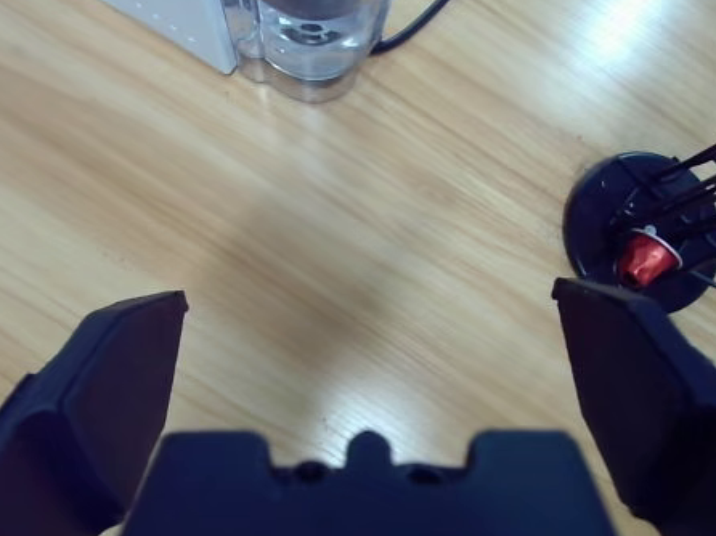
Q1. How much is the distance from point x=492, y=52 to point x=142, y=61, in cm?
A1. 22.7 cm

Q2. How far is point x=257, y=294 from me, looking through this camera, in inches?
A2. 11.5 in

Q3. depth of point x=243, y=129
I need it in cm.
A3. 31.1 cm

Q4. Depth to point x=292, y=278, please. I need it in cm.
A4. 29.6 cm

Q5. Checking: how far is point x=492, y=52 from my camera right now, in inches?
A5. 13.3 in

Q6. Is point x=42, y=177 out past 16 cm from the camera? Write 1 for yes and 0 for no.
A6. 1

